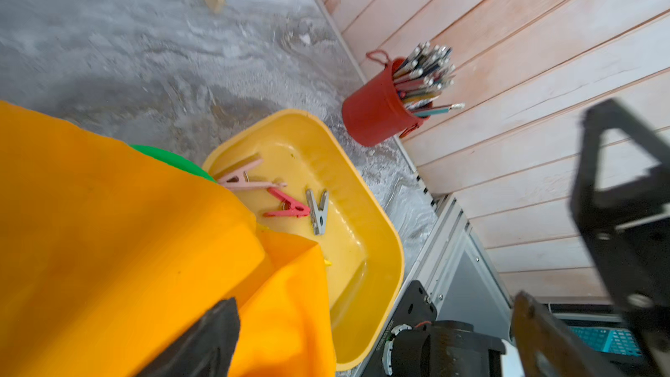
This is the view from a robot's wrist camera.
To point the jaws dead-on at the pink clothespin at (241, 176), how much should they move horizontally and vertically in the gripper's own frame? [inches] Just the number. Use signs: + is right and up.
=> -5.6, -2.9
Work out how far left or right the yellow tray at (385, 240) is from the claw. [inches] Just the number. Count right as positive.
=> 0.6
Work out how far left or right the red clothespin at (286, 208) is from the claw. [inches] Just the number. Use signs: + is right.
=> -4.1
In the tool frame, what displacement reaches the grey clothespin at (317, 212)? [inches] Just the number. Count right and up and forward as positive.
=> -2.7, -5.3, 8.5
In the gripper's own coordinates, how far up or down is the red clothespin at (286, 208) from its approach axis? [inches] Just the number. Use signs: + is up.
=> -4.7
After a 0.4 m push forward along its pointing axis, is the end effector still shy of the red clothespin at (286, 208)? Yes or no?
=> no
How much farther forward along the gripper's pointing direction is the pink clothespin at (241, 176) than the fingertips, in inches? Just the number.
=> 7.6
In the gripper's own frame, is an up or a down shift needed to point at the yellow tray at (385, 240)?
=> down
